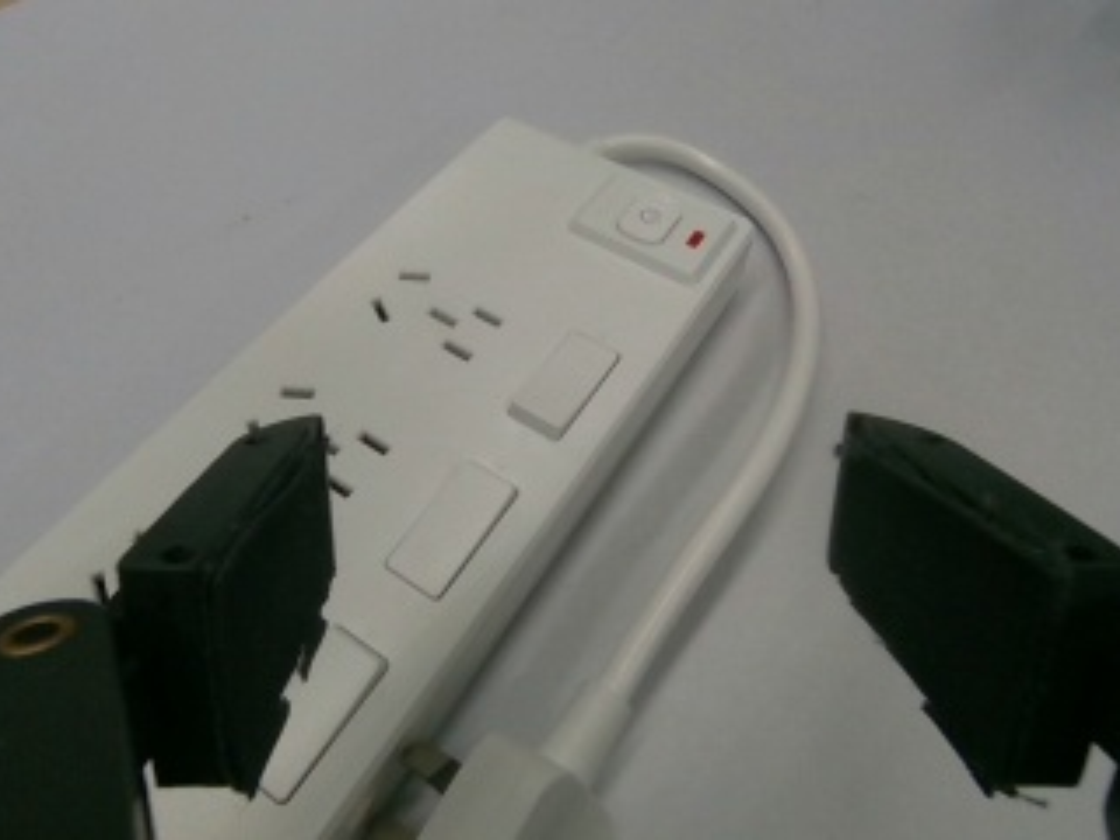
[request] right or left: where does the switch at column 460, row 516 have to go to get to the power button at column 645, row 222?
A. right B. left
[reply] A
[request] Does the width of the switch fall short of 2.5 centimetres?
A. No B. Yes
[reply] B
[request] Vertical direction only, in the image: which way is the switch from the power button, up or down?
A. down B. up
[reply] A
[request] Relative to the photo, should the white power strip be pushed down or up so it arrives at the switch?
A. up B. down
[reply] B
